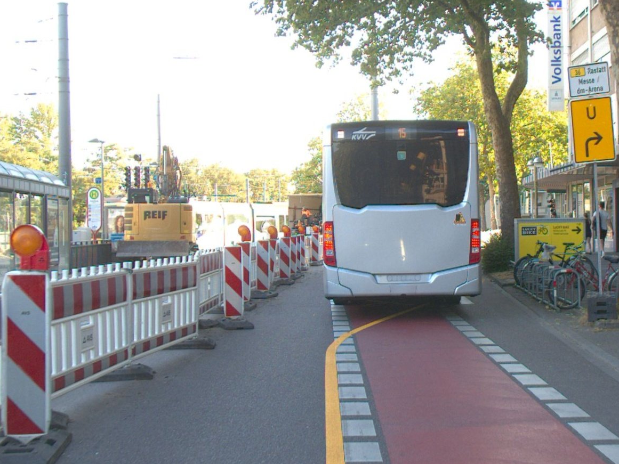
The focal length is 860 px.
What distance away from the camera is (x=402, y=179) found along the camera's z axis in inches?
512

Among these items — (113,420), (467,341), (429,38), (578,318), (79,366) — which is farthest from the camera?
(429,38)

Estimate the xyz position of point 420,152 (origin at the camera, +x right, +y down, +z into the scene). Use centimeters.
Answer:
(168, -115, 1296)

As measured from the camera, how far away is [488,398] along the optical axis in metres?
7.45

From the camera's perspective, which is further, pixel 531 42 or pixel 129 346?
pixel 531 42

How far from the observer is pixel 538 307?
1506cm

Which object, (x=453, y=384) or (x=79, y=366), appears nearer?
(x=79, y=366)

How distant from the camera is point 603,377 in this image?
8372mm

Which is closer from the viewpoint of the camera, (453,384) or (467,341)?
(453,384)

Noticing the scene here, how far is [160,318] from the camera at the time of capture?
9726 mm

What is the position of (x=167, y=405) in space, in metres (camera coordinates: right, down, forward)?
(-1.19, 1.40, 7.43)

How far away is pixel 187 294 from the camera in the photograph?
1060cm

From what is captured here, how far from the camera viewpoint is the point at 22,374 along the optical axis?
5817 mm

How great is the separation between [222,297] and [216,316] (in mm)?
745

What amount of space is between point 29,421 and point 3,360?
1.56ft

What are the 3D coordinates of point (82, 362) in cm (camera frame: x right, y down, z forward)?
(-195, 107, 765)

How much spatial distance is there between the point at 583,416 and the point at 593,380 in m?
1.69

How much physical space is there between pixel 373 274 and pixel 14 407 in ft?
25.6

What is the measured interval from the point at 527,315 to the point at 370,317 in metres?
2.61

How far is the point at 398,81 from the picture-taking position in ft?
103

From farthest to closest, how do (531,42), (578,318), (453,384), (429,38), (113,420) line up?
(429,38) → (531,42) → (578,318) → (453,384) → (113,420)

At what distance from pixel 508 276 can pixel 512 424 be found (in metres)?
16.5

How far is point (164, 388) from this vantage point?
8282 mm
